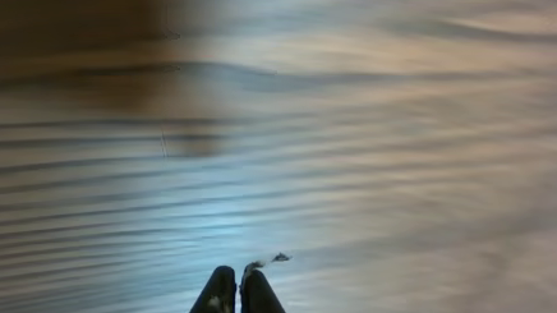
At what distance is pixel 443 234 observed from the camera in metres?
0.155

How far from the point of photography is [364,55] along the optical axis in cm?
11.3

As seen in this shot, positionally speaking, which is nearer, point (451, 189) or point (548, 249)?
point (451, 189)

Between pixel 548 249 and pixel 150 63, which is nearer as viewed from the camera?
pixel 150 63

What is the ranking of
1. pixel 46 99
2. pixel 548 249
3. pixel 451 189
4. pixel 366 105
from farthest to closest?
pixel 548 249, pixel 451 189, pixel 366 105, pixel 46 99

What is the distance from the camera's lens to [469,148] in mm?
139

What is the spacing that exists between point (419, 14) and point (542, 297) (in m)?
0.147

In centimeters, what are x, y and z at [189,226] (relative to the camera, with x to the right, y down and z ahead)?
(-2.7, 2.1, 12.5)

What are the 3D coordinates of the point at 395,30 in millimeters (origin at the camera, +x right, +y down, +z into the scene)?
(31, -34, 112)

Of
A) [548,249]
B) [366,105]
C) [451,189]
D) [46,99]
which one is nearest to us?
[46,99]

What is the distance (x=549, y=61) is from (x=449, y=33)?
0.038 meters

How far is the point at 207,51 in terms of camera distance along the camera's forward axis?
0.333ft

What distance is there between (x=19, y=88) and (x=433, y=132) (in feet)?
0.381

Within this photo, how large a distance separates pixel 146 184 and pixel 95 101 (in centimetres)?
2.7

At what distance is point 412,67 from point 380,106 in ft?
0.046

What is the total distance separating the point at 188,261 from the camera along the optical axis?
130mm

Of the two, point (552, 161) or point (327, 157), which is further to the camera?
point (552, 161)

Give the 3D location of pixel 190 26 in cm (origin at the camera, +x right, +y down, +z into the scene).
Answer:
(-2.1, -3.1, 9.7)

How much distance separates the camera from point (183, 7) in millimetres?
95

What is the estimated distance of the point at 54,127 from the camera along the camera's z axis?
0.100 meters

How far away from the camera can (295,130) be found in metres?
0.119

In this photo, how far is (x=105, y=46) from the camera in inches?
3.71

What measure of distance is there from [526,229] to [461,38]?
8.8 cm
